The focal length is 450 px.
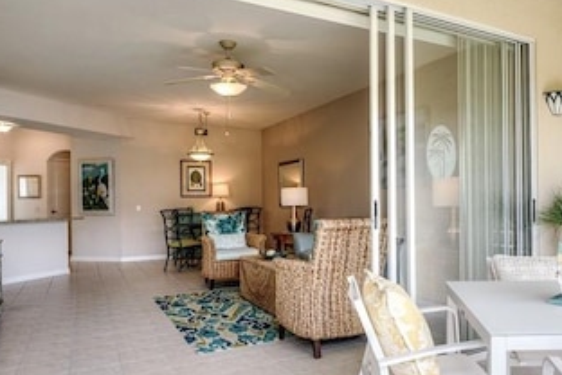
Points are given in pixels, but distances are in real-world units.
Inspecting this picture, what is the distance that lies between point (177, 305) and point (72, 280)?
2711 mm

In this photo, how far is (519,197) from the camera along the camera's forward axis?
3.39 metres

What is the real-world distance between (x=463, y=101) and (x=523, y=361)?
6.60 feet

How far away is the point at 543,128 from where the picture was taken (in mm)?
3406

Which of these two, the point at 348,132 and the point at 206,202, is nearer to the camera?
the point at 348,132

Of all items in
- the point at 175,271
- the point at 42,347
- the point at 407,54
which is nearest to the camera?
the point at 407,54

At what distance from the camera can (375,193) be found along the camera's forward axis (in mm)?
2973

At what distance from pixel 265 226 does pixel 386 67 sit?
700 cm

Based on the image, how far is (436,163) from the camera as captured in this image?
3.17 m

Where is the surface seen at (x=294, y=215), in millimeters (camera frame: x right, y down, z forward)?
(308, 475, 7697)

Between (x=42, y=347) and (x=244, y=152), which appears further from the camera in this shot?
(x=244, y=152)

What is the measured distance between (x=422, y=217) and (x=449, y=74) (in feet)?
3.65

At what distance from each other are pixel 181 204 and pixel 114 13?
5941mm

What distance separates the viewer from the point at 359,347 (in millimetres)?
3633

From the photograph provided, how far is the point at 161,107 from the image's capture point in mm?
7972

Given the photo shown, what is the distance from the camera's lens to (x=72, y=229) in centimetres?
980

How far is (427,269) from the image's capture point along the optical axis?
307 cm

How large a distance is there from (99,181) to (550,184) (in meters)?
8.19

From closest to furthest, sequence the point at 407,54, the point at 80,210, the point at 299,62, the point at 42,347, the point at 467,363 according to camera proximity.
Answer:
the point at 467,363, the point at 407,54, the point at 42,347, the point at 299,62, the point at 80,210

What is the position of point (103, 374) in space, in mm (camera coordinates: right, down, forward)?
(-1162, 1295, 3444)

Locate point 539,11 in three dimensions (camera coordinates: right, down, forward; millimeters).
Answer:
(2155, -1471, 3423)

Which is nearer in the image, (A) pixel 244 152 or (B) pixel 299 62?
(B) pixel 299 62

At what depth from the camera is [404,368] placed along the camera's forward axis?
5.42 ft
